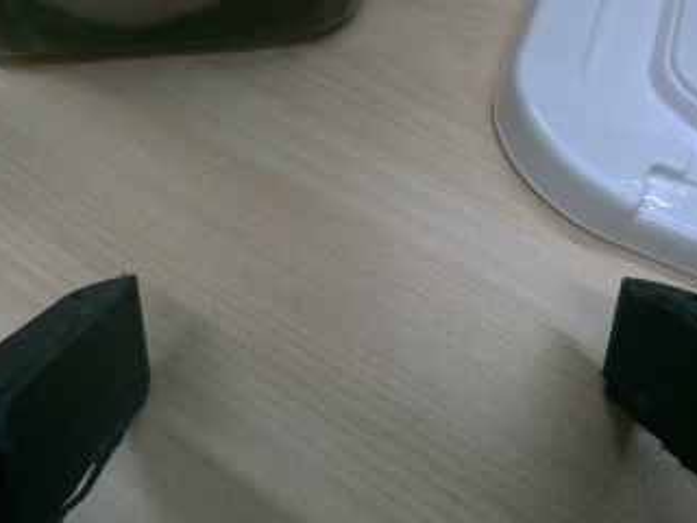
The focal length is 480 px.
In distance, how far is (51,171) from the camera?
0.386ft

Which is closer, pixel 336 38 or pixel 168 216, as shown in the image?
pixel 168 216

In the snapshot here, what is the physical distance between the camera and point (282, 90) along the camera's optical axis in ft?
0.433

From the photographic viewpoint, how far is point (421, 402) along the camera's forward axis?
9.5 centimetres

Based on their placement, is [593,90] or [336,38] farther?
[336,38]

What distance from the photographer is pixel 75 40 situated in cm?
12.7

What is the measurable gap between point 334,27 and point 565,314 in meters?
0.106

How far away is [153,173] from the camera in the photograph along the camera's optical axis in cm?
11.8

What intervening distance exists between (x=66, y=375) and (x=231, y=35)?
4.30 inches

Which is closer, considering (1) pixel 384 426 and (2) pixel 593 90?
(1) pixel 384 426

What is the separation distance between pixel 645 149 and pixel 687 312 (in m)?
0.057

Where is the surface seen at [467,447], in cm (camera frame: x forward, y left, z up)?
(9.1, -2.3, -3.6)

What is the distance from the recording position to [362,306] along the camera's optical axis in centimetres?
10.4

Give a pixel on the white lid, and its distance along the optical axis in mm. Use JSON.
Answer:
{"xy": [656, 131], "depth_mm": 119}

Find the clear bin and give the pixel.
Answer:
[142,27]

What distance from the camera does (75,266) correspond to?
0.106 meters

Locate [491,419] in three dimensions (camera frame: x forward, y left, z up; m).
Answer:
(0.094, -0.028, -0.031)

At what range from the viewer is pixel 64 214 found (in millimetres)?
112

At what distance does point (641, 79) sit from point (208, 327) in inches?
4.93
